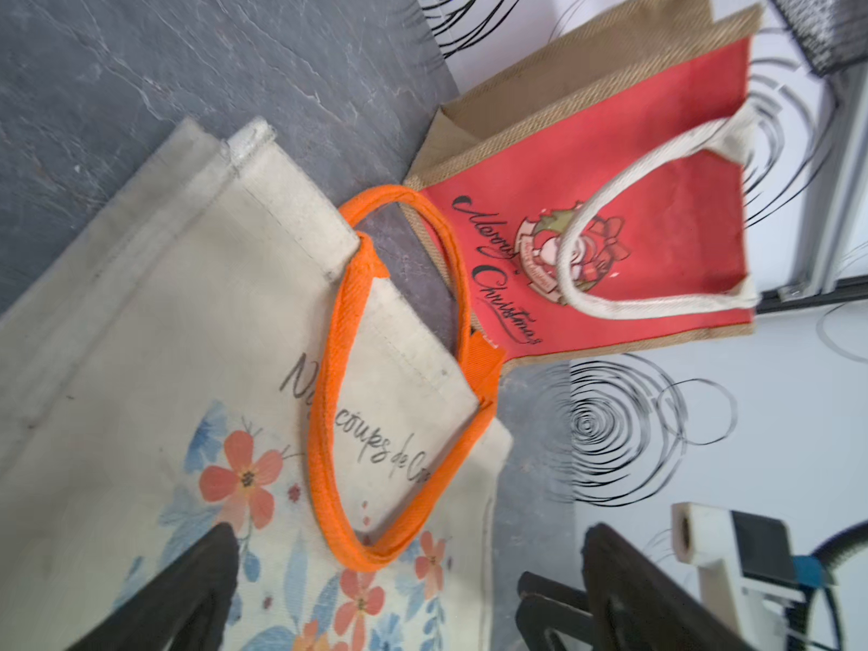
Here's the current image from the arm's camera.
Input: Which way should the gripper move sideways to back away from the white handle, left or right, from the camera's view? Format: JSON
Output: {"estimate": "left"}
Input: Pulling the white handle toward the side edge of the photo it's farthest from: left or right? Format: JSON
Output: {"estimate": "left"}
